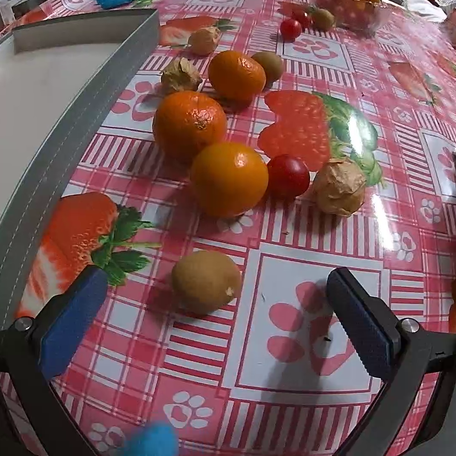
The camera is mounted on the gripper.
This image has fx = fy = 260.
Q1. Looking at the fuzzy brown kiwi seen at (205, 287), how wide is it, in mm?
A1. 28mm.

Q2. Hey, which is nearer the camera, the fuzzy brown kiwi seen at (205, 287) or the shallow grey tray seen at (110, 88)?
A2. The fuzzy brown kiwi.

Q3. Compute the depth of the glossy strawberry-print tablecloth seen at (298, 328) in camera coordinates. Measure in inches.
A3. 4.0in.

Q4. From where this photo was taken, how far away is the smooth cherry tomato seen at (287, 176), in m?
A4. 0.123m.

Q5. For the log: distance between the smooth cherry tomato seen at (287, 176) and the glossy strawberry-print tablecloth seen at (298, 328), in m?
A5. 0.071m.

